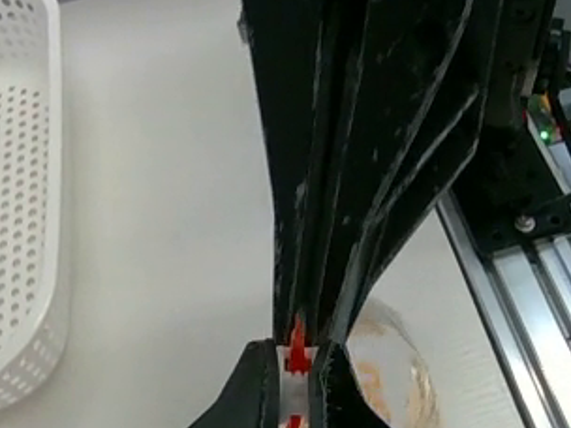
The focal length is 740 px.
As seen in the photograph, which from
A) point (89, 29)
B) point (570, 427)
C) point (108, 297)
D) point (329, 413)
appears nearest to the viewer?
point (329, 413)

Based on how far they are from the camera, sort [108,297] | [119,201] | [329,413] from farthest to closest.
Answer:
[119,201]
[108,297]
[329,413]

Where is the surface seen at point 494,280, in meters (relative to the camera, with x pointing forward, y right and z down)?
(0.477, 0.137, 0.044)

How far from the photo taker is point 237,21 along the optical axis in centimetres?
63.5

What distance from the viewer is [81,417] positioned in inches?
17.74

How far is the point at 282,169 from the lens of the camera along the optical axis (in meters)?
0.15

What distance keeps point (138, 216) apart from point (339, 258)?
0.40 meters

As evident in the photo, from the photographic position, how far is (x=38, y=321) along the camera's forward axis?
39.5cm

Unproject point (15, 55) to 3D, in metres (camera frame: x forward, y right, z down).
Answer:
(0.615, -0.222, -0.130)

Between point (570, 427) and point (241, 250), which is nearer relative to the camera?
point (570, 427)

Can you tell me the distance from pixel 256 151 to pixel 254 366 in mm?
434

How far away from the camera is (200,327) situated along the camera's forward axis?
0.48 m

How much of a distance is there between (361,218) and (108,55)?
52.7 centimetres

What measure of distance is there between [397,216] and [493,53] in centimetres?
4.4

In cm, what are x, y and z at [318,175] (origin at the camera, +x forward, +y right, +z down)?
(14.9, 0.7, -0.8)

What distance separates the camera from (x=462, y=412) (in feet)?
1.41

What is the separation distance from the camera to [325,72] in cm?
14.2

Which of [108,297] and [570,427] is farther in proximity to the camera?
[108,297]

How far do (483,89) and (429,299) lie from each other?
1.035 ft

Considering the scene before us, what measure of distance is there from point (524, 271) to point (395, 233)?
0.32 m

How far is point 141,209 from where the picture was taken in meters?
0.54

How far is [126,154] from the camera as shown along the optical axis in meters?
0.57

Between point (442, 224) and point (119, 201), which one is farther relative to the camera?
point (119, 201)
